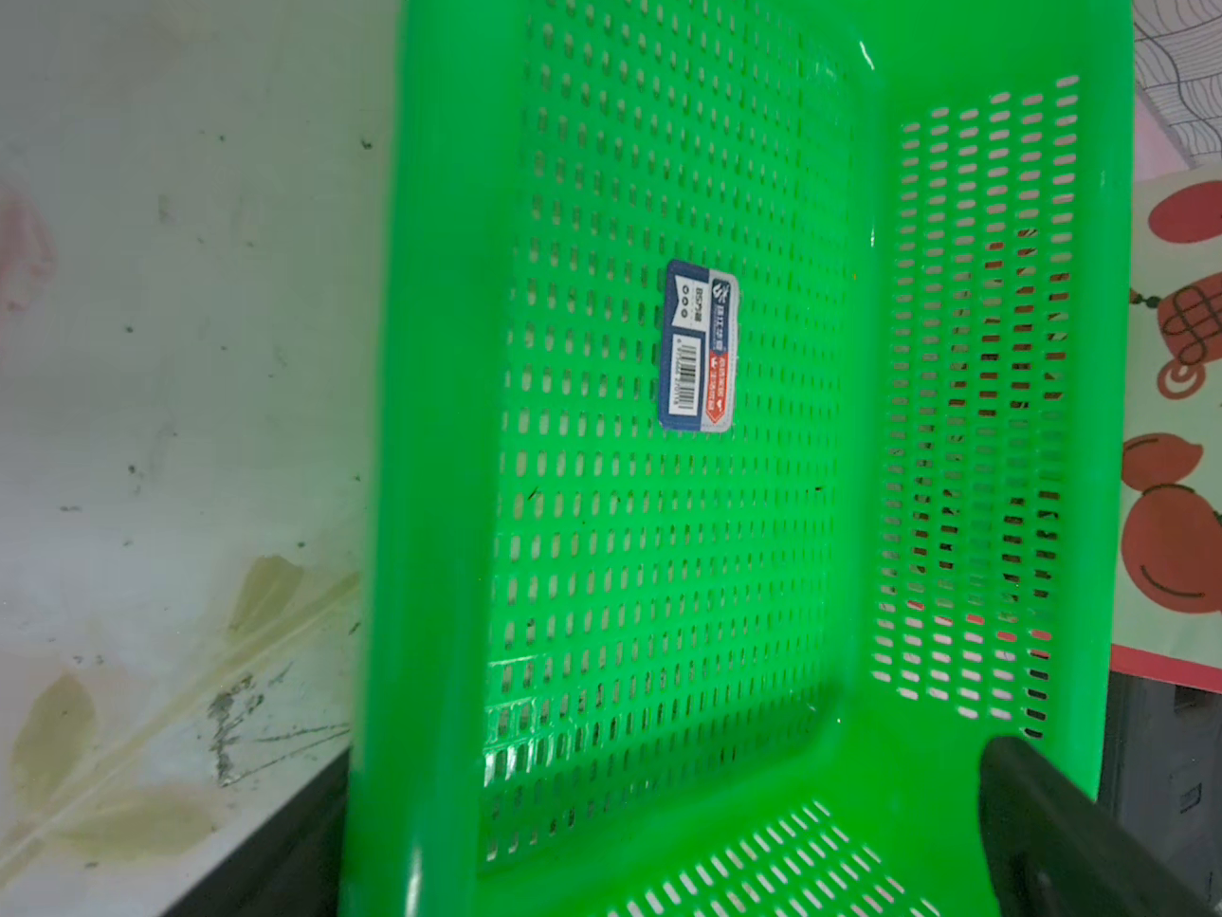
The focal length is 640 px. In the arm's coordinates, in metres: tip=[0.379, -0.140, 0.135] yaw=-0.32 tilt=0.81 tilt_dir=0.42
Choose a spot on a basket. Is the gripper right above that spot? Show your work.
Basket: pixel (788, 76)
Spot straight below the gripper: (444, 615)
Error right in the image ≈ 0.117 m
Error up in the image ≈ 0.178 m
Image right, in the arm's axes = (cos(yaw), sin(yaw)) = (cos(-0.32), sin(-0.32)) = (0.949, -0.315)
Image up, in the arm's axes = (-sin(yaw), cos(yaw)) = (0.315, 0.949)
Move = error right × image right + error up × image up = 0.117 × (0.949, -0.315) + 0.178 × (0.315, 0.949) = (0.167, 0.132) m
Target = tip + move = (0.379, -0.140) + (0.167, 0.132) = (0.546, -0.008) m
Length of the move = √(0.167² + 0.132²) = 0.213 m
Lined up (within 0.02 m)? 0.213 ≥ 0.02, so no
